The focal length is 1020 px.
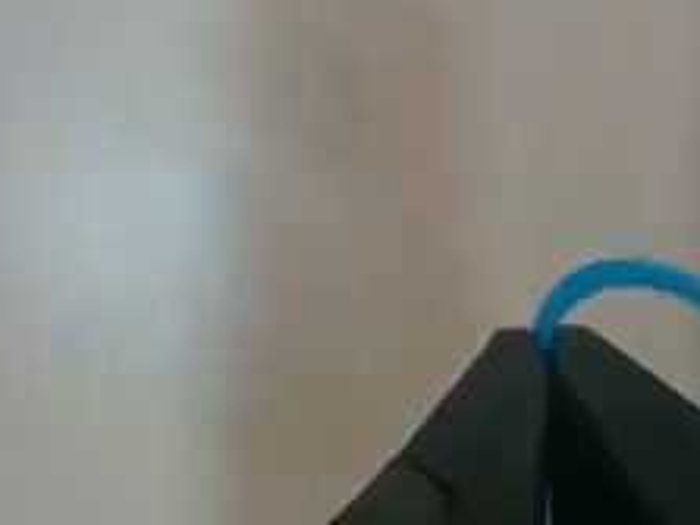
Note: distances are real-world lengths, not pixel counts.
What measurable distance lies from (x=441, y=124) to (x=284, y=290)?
0.142 feet

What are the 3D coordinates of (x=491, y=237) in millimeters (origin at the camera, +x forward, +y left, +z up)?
(192, -27, 5)

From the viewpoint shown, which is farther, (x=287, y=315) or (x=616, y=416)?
(x=287, y=315)

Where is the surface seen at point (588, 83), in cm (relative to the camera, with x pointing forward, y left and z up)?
(19.0, -4.6, 3.4)

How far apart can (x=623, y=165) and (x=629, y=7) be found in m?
0.031

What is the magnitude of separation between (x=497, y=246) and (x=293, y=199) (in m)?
0.040

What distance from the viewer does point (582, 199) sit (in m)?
0.190

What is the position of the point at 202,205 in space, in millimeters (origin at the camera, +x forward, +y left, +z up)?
(195, 27, 11)

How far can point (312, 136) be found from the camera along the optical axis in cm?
19.4

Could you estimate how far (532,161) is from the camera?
191mm

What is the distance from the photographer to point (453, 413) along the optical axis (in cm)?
8.3

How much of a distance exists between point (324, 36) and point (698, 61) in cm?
7.2

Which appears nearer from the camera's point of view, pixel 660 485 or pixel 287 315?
pixel 660 485

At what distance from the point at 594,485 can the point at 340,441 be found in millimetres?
116

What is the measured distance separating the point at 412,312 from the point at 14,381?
0.246 feet

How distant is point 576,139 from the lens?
19.0 centimetres

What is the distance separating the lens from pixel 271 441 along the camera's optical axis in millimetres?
195

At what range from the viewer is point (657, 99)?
0.189 metres

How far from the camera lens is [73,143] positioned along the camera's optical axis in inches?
7.76

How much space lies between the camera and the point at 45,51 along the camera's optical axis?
197 millimetres
